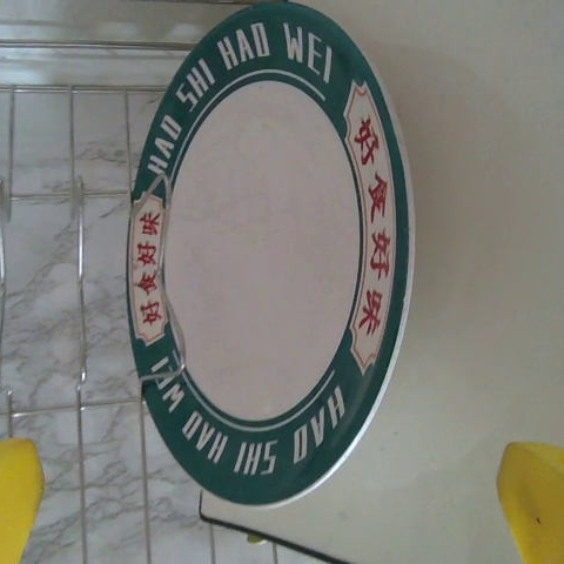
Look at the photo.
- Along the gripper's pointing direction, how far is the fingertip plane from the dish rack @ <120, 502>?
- 104 millimeters.
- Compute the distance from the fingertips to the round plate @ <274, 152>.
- 111 millimeters.
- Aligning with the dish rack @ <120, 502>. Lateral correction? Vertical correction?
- Left by 80 millimeters, down by 135 millimeters.
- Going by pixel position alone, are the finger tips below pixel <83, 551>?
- No.
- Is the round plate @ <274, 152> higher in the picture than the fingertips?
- Yes.
